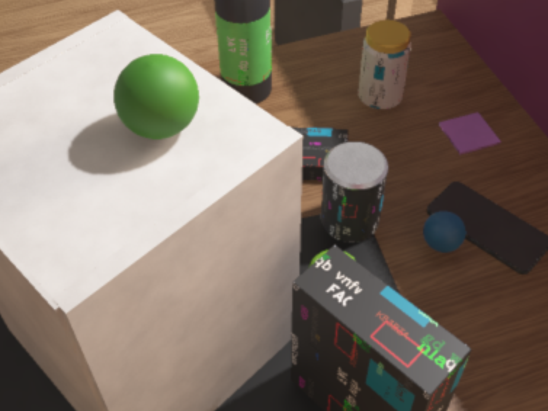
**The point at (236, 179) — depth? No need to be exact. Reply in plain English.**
In this image, the depth of the point at (236, 179) is roughly 21 inches.

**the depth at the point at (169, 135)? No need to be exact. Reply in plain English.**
The point at (169, 135) appears at a camera distance of 22 inches.

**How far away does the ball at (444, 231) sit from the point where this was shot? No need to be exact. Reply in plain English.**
From where the picture was taken, the ball at (444, 231) is about 33 inches away.

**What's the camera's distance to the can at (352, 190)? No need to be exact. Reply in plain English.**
From the viewpoint of this photo, the can at (352, 190) is 32 inches away.

